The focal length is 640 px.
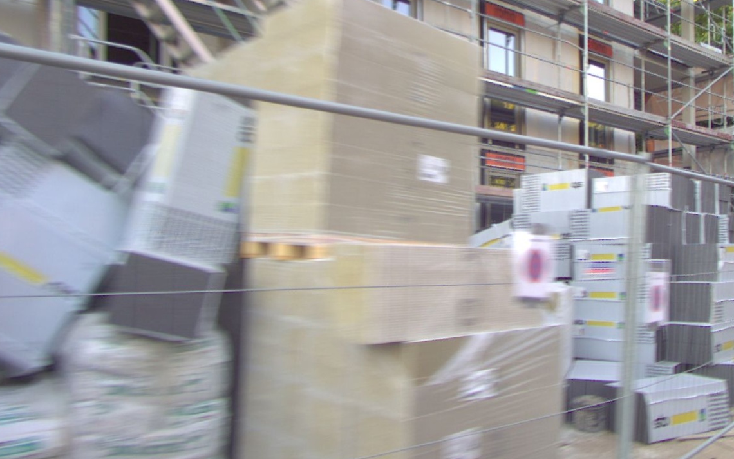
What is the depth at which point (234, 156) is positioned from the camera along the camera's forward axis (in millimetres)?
4092

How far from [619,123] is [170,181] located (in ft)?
42.6

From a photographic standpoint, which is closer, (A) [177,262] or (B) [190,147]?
(A) [177,262]

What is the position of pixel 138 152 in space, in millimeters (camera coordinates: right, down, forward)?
(-1503, -489, 4569)

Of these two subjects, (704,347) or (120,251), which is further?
(704,347)

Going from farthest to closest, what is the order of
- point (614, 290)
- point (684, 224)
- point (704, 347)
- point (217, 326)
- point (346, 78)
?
point (684, 224)
point (614, 290)
point (704, 347)
point (217, 326)
point (346, 78)

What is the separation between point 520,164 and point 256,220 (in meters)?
9.70

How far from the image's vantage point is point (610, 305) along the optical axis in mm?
6590

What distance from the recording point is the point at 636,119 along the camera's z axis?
14.1 meters

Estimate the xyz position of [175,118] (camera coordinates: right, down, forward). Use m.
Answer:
(-1.12, -0.63, 4.03)

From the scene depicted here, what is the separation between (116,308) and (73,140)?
1457 mm

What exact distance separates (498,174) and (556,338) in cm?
785

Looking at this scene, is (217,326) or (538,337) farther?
(538,337)

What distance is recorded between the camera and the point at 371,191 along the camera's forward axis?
365 centimetres

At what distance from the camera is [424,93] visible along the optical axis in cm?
393

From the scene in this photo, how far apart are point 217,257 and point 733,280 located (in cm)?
532

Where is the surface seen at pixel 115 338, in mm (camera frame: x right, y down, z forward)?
(-1355, 579, 3712)

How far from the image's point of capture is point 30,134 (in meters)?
4.34

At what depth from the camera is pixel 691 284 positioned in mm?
6329

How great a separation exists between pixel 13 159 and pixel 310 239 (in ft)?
6.88

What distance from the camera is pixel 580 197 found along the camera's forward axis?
7.67 metres

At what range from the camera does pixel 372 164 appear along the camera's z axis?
12.0ft

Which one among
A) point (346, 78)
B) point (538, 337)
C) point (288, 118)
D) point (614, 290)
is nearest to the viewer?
point (346, 78)
